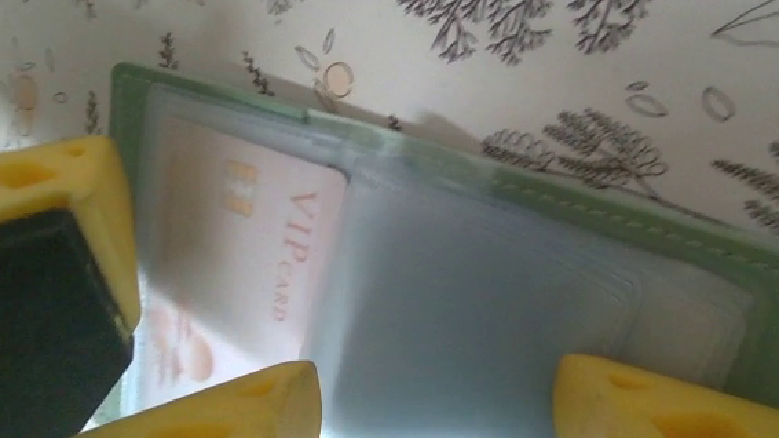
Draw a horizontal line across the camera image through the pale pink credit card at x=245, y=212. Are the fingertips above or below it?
In the camera image, the fingertips are below the pale pink credit card at x=245, y=212.
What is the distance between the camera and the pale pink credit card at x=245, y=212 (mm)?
It's about 119 millimeters away.
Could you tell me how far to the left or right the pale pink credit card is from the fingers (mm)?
Approximately 43 millimeters to the left.
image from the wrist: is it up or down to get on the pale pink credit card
Up, in its own frame.
